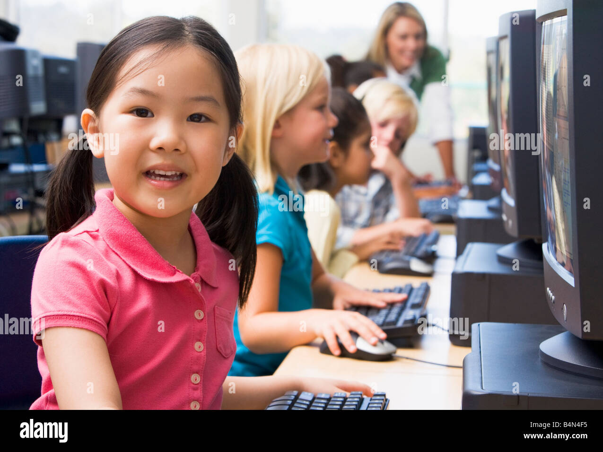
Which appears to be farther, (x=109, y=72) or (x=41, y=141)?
(x=41, y=141)

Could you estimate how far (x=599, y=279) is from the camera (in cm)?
63

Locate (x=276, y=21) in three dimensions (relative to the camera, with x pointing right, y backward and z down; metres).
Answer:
(-0.19, -5.19, -1.54)

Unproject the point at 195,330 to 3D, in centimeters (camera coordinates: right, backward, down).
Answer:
(-12, -80, 12)

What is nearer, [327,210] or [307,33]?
[327,210]

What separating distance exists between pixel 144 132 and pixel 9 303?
35 centimetres

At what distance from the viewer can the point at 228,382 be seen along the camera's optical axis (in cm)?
91

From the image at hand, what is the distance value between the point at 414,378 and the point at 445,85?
109 inches

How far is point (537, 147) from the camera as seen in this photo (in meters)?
1.06

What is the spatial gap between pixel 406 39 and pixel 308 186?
1429mm

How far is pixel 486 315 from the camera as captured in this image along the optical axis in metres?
1.13

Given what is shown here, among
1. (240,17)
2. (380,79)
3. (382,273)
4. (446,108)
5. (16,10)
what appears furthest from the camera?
(16,10)

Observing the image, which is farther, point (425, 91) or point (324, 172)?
point (425, 91)

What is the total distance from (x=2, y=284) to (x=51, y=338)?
29 cm

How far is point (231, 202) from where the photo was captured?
0.94m

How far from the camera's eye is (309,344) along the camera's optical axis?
1167 millimetres

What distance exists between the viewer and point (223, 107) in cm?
77

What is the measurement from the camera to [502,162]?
146cm

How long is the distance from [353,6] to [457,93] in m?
0.99

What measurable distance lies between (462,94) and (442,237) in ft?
9.89

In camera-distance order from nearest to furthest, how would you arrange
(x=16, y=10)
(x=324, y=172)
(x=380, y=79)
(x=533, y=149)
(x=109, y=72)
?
(x=109, y=72) < (x=533, y=149) < (x=324, y=172) < (x=380, y=79) < (x=16, y=10)

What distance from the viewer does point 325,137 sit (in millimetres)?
1409

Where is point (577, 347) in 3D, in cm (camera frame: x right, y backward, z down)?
(29, -72, 13)
